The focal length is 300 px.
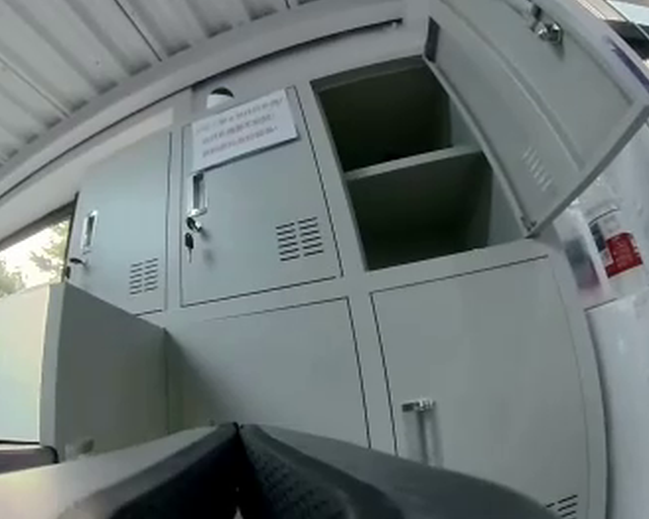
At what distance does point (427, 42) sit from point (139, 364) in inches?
29.84

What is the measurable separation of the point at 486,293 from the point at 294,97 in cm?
48.4

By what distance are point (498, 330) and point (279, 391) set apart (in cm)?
29.8

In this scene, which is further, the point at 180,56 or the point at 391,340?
the point at 180,56

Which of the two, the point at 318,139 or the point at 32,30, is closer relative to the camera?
the point at 318,139

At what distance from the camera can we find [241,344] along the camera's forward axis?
40.6 centimetres

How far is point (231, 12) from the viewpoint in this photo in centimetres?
122.5

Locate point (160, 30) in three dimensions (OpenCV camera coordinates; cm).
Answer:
(-74.8, -120.4, 116.6)

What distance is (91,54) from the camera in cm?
109.8

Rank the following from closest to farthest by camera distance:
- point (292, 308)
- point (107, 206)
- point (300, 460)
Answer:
point (300, 460) → point (292, 308) → point (107, 206)

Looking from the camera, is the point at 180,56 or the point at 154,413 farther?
the point at 180,56

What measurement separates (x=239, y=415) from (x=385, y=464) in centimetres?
35.7

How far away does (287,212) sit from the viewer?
1.563ft

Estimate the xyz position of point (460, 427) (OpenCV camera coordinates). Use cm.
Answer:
(17.8, 20.0, 34.1)

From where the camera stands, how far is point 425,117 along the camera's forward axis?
2.361 ft

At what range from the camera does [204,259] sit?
464mm

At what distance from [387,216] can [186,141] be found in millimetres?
470

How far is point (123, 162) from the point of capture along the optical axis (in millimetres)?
589

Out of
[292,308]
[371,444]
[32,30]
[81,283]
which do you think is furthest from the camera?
[32,30]

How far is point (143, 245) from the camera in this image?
1.614ft

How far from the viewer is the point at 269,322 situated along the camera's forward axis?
0.41 m

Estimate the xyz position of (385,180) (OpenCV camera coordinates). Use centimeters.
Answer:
(11.6, -14.5, 56.5)

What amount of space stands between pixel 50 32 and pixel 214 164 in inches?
59.59
